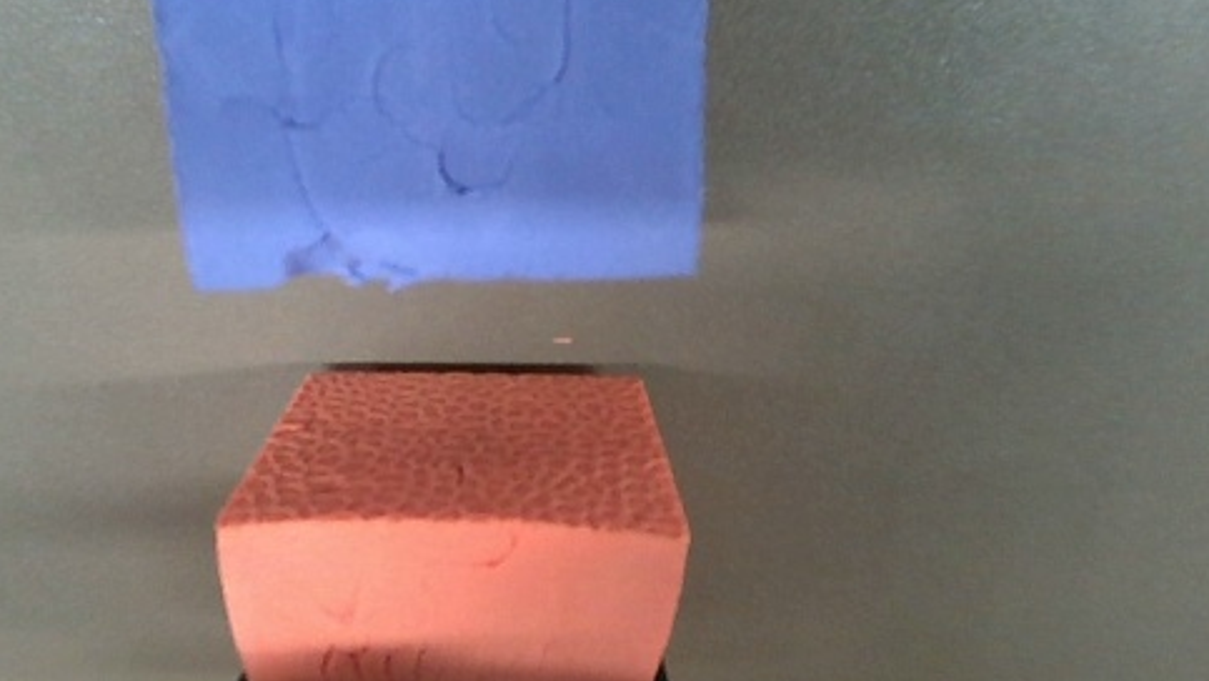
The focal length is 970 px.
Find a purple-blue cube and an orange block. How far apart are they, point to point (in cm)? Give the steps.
Purple-blue cube: at (429, 18), depth: about 10.5 cm
Orange block: at (451, 544), depth: about 12.3 cm
Difference across the image: about 6.1 cm
Depth difference = 12.3 - 10.5 = 1.8 cm
Straight-line distance = sqrt(difference across the image^2 + depth difference^2) = sqrt(6.1^2 + 1.8^2) = 6.4 cm
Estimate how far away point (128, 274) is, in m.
0.173
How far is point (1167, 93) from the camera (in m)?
0.170
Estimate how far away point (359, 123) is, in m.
0.108
